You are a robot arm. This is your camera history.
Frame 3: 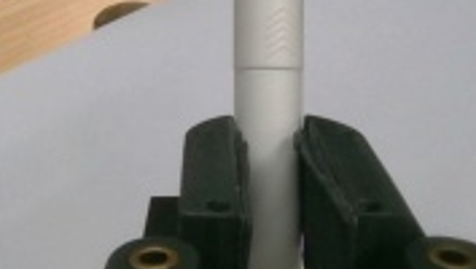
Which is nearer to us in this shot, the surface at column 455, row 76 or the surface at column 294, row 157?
Looks like the surface at column 294, row 157.

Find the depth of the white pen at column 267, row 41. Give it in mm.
Roughly 99 mm.

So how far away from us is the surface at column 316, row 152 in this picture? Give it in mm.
Depth: 94 mm.

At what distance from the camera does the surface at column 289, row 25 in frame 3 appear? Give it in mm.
I'd say 100 mm.

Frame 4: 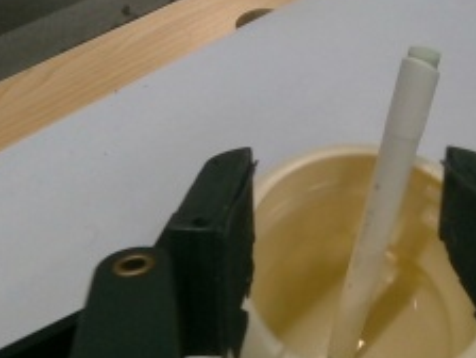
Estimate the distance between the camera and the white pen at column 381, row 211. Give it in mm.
Its depth is about 139 mm.

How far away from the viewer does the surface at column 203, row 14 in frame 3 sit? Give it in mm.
It's 355 mm away.

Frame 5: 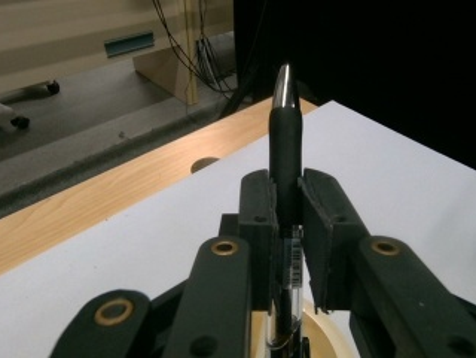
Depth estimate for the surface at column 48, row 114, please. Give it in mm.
It's about 1677 mm away.

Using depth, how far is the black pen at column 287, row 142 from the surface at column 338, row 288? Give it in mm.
About 42 mm apart.

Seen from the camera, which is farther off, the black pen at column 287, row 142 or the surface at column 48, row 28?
Probably the surface at column 48, row 28.

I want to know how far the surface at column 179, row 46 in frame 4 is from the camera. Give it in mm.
Around 403 mm.

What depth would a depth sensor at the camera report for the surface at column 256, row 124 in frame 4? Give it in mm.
About 311 mm.

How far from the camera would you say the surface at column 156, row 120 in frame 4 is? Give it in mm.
Estimated at 322 mm.

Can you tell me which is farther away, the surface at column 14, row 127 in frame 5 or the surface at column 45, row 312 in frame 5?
the surface at column 14, row 127 in frame 5

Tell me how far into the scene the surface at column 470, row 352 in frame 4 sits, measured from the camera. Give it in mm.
It's about 120 mm away.

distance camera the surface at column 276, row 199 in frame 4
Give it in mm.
It's roughly 162 mm from the lens.

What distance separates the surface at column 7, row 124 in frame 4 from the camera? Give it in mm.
About 362 mm from the camera.

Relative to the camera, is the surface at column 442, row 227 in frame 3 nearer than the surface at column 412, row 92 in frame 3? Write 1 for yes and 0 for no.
1

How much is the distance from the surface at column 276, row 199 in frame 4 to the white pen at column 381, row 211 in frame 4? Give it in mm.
Approximately 38 mm.

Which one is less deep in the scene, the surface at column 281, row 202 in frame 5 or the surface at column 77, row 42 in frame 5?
The surface at column 281, row 202 in frame 5 is the nearer one.

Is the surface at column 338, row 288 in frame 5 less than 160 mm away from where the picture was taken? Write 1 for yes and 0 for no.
1

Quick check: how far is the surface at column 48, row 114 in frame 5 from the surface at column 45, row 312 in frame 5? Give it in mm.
~1675 mm

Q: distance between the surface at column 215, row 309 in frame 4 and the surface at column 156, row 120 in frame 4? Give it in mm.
Roughly 258 mm in a straight line.

